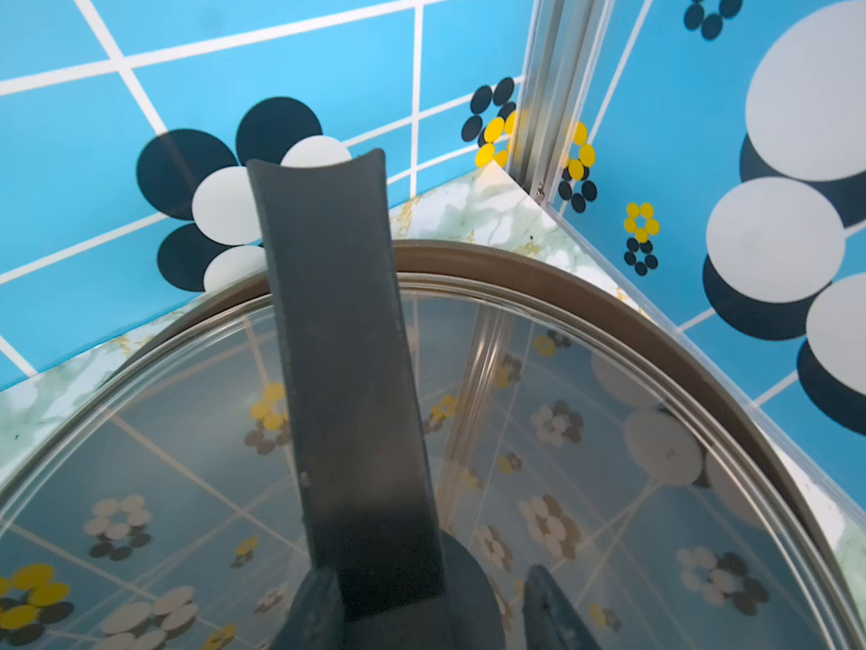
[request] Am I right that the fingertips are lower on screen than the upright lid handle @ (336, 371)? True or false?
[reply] true
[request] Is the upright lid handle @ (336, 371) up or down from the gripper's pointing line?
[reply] up
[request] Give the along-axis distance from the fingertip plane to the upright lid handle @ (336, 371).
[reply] about 2.5 centimeters
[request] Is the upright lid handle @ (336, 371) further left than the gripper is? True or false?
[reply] true
